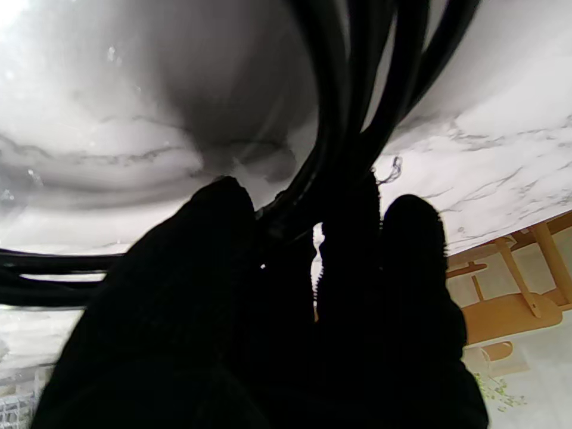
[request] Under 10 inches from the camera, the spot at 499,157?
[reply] Yes.
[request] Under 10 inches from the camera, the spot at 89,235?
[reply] Yes.
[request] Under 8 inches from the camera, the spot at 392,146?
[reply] Yes.
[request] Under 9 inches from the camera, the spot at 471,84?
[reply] Yes.
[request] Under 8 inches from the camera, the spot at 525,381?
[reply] No.
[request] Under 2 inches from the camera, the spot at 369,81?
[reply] No.
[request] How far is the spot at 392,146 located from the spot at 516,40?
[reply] 1.8 inches.
